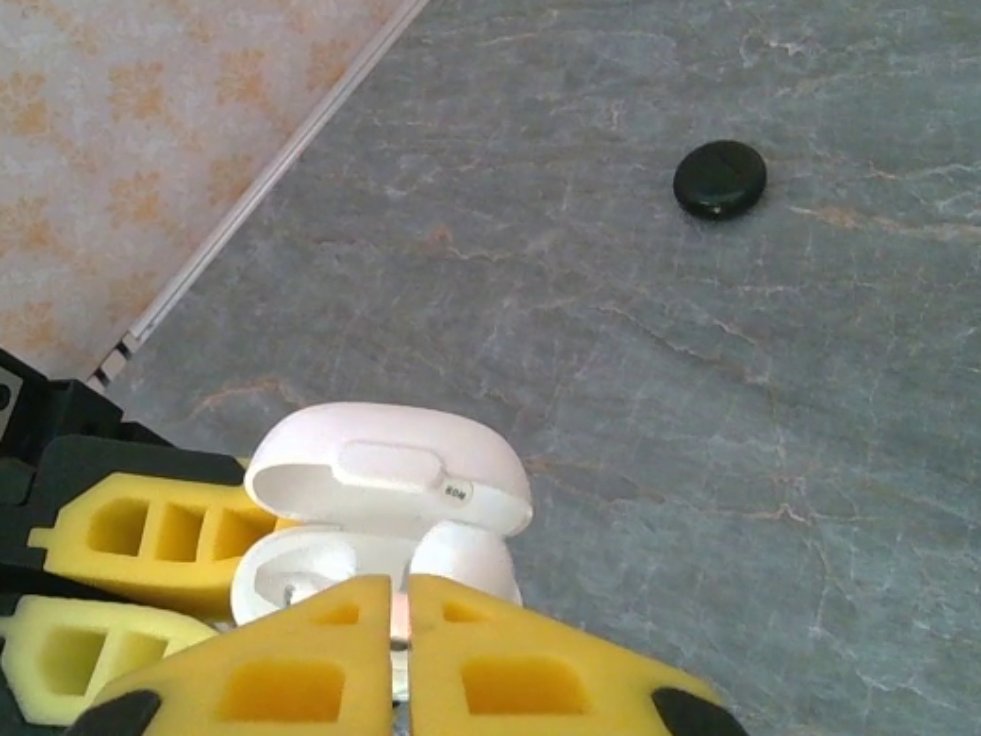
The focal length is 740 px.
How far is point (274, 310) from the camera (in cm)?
55.3
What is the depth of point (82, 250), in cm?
63.0
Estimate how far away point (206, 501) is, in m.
0.139
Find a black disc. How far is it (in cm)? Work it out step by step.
Pixel: (721, 180)
Edge pixels: (674, 180), (766, 180)
Apparent size = 766 - 674 = 92 px
Actual size ≈ 4.9 cm
Depth = focal length × actual size / apparent size = 740 × 4.9 / 92 = 39.4 cm
